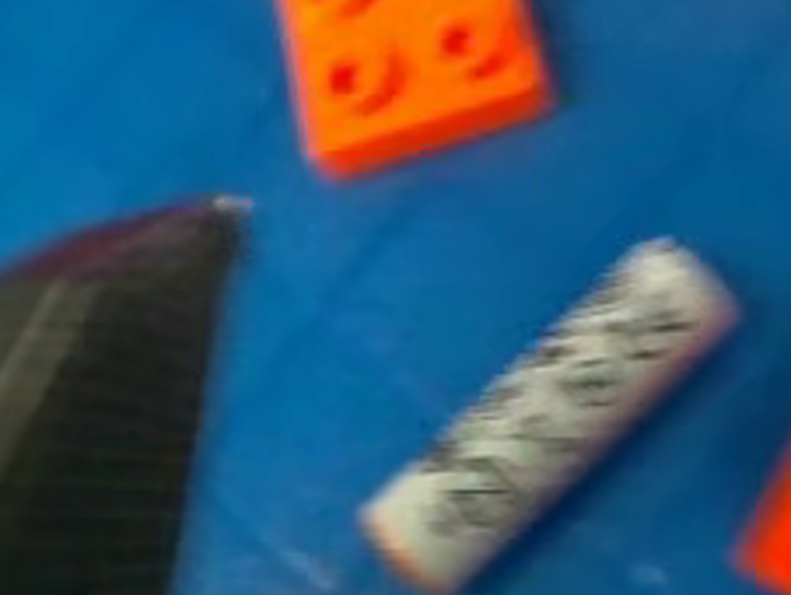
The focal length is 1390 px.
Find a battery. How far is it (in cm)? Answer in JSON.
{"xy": [554, 411], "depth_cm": 15.8}
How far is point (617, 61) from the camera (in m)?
0.18
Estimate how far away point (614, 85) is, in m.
0.18
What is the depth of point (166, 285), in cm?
8.6
